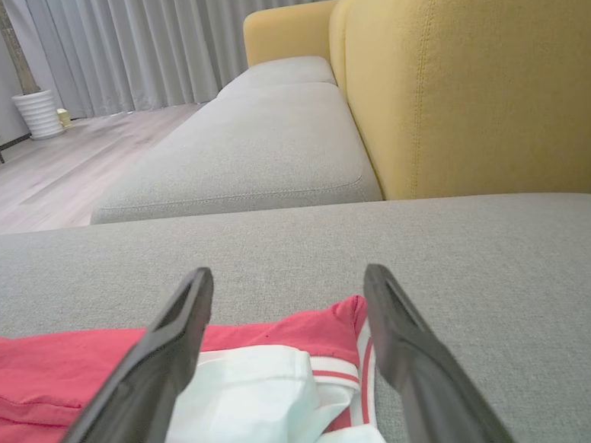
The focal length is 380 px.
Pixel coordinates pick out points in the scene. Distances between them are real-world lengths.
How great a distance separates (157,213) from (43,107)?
326.0cm

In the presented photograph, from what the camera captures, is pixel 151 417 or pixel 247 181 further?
pixel 247 181

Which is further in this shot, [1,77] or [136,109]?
[136,109]

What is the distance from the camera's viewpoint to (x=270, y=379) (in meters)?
0.205

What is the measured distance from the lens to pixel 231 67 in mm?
3698

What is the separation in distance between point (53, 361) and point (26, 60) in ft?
12.610

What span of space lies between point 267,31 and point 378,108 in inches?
90.80

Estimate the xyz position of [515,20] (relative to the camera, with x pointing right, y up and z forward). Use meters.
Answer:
(0.273, 0.250, 0.483)

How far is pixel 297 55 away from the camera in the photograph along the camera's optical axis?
2757 millimetres

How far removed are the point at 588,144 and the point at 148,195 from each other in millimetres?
713

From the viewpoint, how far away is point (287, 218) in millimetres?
466

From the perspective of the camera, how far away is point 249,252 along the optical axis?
0.388 m

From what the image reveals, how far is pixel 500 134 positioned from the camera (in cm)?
54.2

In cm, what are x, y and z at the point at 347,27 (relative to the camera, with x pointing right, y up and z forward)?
(19.1, 71.3, 143.4)

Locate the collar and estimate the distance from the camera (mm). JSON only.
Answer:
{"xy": [259, 401], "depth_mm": 197}

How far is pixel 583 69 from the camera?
50.1 cm

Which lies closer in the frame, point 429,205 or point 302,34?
point 429,205

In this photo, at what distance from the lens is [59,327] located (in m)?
0.313
